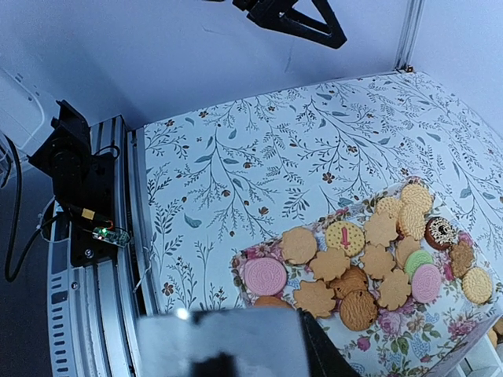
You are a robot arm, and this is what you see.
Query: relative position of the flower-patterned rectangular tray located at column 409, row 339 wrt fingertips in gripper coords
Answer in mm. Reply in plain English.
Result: Looks like 165 millimetres to the right, 150 millimetres down and 65 millimetres forward.
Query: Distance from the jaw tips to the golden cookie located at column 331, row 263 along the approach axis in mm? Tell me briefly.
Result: 142 millimetres in the pointing direction.
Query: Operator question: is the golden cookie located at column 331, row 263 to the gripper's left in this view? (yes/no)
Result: no
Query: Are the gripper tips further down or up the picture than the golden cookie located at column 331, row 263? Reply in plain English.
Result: The gripper tips are further down in the picture.
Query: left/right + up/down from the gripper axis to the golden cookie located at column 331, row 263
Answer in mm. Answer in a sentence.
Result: In the gripper's own frame, pointing the fingers straight at the golden cookie located at column 331, row 263 calls for a shift of 81 millimetres to the right and 97 millimetres down.
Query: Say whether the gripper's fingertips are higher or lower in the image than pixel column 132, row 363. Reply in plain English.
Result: In the image, the gripper's fingertips appear higher than pixel column 132, row 363.
